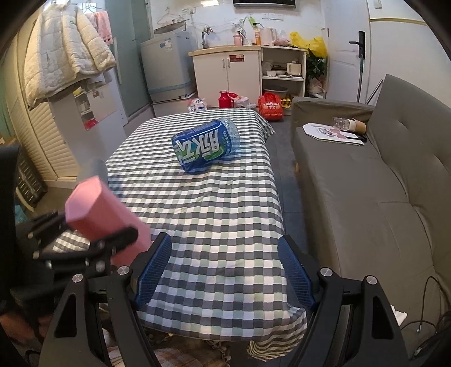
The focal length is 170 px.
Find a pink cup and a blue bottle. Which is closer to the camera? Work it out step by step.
Pink cup: pixel (94, 212), depth ≈ 11.3 cm
Blue bottle: pixel (202, 144), depth ≈ 27.5 cm
Comparison: 11.3 < 27.5
Closer: pink cup
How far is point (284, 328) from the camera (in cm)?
13.0
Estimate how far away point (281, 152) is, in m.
1.26
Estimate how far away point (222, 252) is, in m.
0.19
